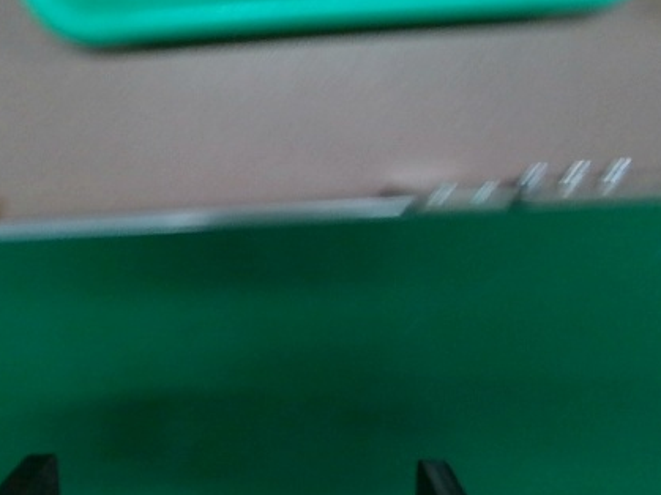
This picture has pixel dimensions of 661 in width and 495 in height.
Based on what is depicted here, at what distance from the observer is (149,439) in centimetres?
21.6

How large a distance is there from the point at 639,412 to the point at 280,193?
6.48 inches

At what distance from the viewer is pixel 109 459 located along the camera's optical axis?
0.710ft

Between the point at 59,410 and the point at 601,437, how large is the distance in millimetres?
196

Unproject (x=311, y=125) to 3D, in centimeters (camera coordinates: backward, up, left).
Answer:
(-26.8, 5.3, 0.9)

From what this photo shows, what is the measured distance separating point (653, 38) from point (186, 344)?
0.23m

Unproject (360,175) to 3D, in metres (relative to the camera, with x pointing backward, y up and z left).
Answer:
(-0.274, 0.032, -0.013)

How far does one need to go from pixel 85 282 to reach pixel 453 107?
6.64 inches

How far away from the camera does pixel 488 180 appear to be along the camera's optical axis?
0.909ft

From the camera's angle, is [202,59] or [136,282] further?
[202,59]

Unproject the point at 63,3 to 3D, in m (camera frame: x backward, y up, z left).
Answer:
(-0.233, 0.096, 0.105)

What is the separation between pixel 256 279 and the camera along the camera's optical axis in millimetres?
207

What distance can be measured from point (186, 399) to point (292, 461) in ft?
0.15

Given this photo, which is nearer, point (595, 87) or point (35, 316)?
point (35, 316)

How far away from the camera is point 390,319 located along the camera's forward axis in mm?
213

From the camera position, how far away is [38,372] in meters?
0.21

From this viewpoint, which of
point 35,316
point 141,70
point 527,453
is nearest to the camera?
point 35,316

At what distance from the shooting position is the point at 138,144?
0.27 metres

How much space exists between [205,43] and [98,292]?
0.12m

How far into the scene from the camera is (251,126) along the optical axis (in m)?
0.27

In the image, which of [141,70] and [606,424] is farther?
[141,70]

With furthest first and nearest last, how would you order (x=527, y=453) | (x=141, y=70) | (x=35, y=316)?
(x=141, y=70) → (x=527, y=453) → (x=35, y=316)

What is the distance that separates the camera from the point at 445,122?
0.890 ft
